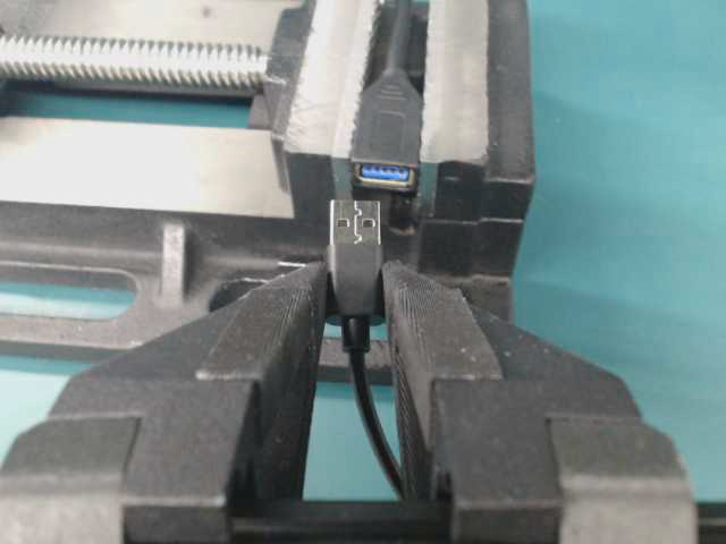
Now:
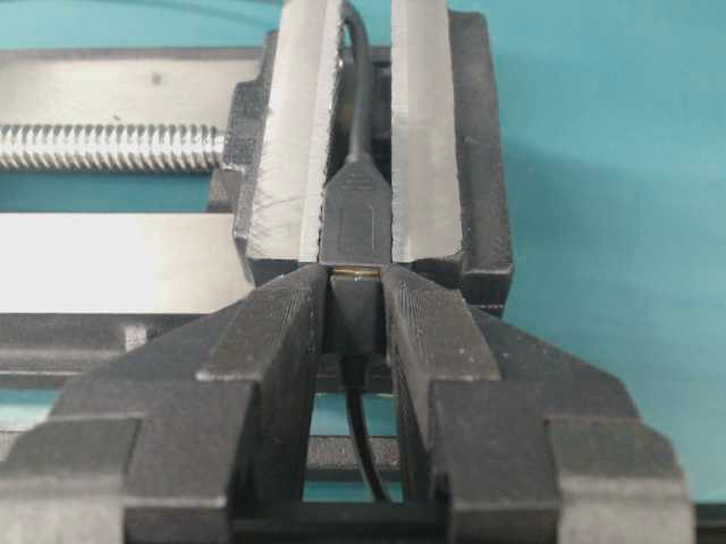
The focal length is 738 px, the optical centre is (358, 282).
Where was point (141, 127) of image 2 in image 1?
[190, 44]
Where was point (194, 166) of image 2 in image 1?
[238, 83]
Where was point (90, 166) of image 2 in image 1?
[141, 79]
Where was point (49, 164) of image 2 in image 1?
[104, 76]
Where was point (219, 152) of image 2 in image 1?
[262, 71]
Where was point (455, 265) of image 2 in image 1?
[479, 171]
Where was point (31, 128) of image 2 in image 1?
[88, 40]
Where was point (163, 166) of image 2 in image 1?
[210, 82]
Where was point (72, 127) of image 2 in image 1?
[126, 41]
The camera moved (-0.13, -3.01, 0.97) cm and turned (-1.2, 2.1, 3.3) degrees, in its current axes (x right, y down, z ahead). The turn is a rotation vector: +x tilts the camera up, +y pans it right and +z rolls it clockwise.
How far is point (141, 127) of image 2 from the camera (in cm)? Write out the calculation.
Same point in image 1: (190, 44)
Lens distortion: small
With the camera's turn undone = (190, 44) rotated by (1.2, -2.1, -3.3) degrees = (146, 36)
Shift in y = 36 - 127 = -91 px
Pixels from centre = 36 - 282 = -246 px
Depth = (focal length * move down - pixels from centre * move ahead) / shift = (738 * (-3.01) - (-246) * 0.97) / (-91) = (-2221.38 - (-238.62)) / (-91) = -1982.76 / (-91) = 21.8 cm
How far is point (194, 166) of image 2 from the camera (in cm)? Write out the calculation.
Same point in image 1: (238, 83)
Lens distortion: small
With the camera's turn undone = (238, 83) rotated by (1.2, -2.1, -3.3) degrees = (197, 73)
Shift in y = 73 - 166 = -93 px
Pixels from centre = 73 - 282 = -209 px
Depth = (focal length * move down - pixels from centre * move ahead) / shift = (738 * (-3.01) - (-209) * 0.97) / (-93) = (-2221.38 - (-202.73)) / (-93) = -2018.65 / (-93) = 21.7 cm
